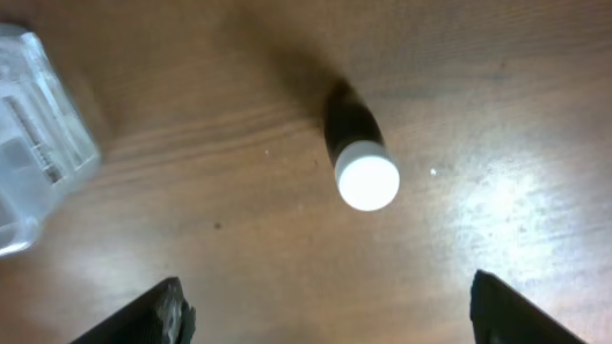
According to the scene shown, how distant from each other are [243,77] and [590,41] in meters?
0.243

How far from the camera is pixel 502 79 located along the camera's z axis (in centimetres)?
26.3

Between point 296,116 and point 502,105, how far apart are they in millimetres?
152

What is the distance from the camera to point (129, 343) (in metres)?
0.070

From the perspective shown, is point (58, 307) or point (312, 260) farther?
point (58, 307)

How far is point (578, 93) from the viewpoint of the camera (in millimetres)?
266

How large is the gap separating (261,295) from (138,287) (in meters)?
0.112

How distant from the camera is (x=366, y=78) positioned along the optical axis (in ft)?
0.869

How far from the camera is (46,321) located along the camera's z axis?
36.4 cm

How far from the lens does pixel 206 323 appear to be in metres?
0.361

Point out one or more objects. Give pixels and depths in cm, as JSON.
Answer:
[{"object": "small dark bottle", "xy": [359, 161], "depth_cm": 17.4}, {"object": "counter", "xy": [525, 92], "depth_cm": 26.6}]

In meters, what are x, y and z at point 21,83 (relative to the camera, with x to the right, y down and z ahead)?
(-0.173, -0.054, 0.228)

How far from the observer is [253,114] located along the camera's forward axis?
27.8 centimetres

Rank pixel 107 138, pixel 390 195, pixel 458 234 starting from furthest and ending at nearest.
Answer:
1. pixel 458 234
2. pixel 107 138
3. pixel 390 195

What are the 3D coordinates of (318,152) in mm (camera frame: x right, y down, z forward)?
(10, -15, 288)

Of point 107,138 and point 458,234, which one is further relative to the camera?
point 458,234

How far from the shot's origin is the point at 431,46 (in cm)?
25.5

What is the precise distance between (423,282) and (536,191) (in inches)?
4.78
